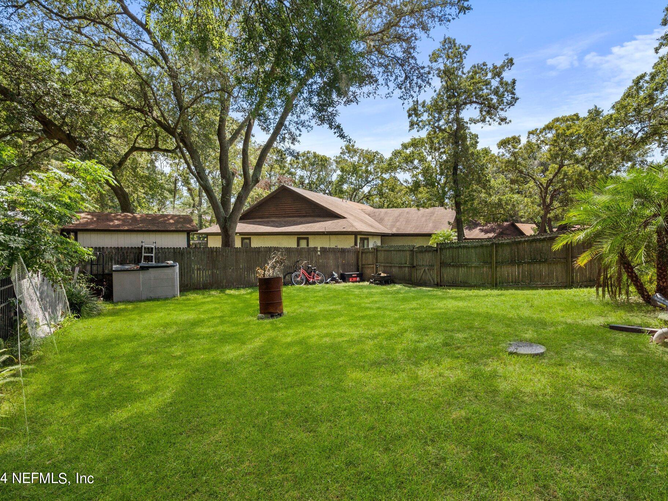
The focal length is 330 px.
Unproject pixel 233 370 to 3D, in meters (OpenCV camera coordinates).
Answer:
(-1.32, 1.59, 4.47)

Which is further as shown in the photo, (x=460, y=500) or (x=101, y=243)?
(x=101, y=243)

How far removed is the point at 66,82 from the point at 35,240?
1352cm

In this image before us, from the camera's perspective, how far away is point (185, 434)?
2.98m

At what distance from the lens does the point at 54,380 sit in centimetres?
431

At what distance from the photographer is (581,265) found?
7026 millimetres

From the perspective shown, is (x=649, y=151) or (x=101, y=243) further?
(x=649, y=151)

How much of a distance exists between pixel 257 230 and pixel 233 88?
960 cm

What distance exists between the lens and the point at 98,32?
1348cm

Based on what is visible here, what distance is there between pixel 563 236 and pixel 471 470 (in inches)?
279

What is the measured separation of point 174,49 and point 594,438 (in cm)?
1505

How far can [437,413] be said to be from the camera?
315 centimetres

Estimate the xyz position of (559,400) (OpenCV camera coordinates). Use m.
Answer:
(2.23, 1.48, 3.26)

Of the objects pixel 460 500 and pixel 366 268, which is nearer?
pixel 460 500

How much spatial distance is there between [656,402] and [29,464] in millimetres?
5479

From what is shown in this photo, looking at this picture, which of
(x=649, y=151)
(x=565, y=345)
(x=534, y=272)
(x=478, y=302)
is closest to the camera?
(x=565, y=345)

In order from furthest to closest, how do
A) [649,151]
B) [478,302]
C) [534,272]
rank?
[649,151], [534,272], [478,302]

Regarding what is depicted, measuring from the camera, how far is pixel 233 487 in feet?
7.65

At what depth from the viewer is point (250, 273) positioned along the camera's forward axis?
14.5 meters

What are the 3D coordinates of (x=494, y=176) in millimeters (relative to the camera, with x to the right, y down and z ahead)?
(15289, -7025, 31436)

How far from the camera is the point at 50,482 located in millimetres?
2483

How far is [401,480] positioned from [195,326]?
5.75 meters

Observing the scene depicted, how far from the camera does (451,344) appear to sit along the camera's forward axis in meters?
5.08
